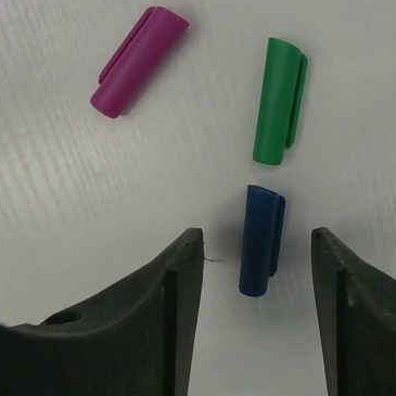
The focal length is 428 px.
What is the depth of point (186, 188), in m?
0.158
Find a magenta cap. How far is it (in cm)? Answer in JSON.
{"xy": [139, 61], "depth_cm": 14.1}
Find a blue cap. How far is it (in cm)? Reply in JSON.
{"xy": [260, 239], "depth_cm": 15.5}
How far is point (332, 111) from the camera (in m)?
0.153
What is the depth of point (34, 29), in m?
0.145
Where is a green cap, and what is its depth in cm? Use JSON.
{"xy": [276, 101], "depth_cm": 14.3}
